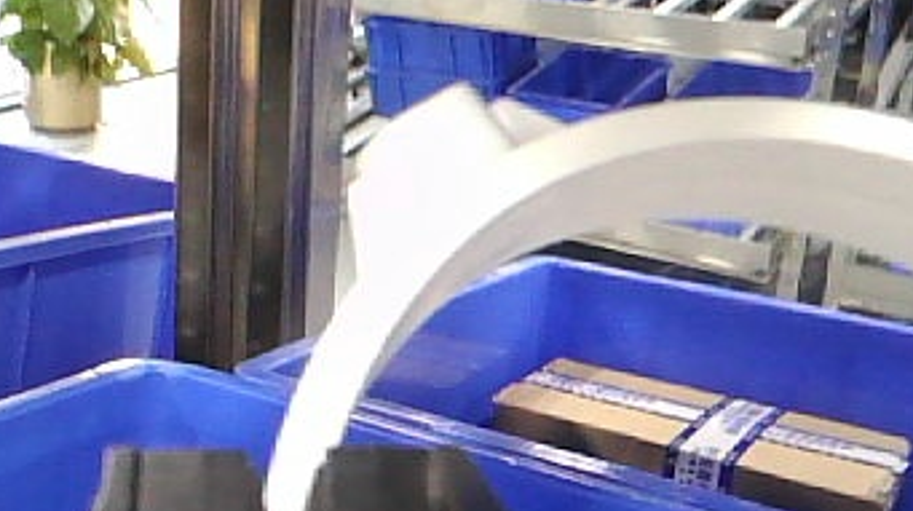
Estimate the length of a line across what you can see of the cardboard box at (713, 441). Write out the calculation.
Physical size ≈ 26.7 cm
Opposite edges: (504, 389), (901, 488)
Size in the image = sqrt((901 - 504)^2 + (488 - 389)^2) = 409 px
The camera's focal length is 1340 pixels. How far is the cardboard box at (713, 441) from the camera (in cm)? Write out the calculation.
Distance from the camera = focal length * physical size / size in the image = 1340 * 26.7 / 409 = 87.5 cm
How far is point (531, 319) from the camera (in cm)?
106.0
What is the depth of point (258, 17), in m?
0.955
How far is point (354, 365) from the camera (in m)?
0.139
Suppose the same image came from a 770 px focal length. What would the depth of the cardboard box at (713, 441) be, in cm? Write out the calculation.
Distance from the camera = focal length * physical size / size in the image = 770 * 26.7 / 409 = 50.3 cm
